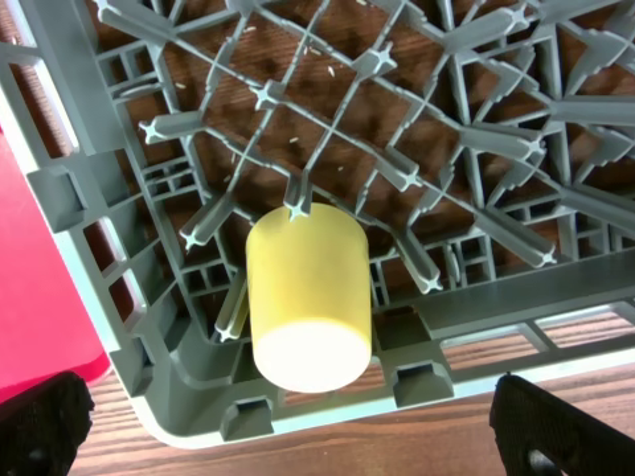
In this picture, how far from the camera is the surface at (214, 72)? approx. 24.2 centimeters
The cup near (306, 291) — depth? approx. 20.4 centimeters
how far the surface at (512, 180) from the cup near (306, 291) approx. 15.1 centimeters
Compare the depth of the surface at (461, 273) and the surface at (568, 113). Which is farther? the surface at (461, 273)
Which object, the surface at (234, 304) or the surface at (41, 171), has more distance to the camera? the surface at (234, 304)
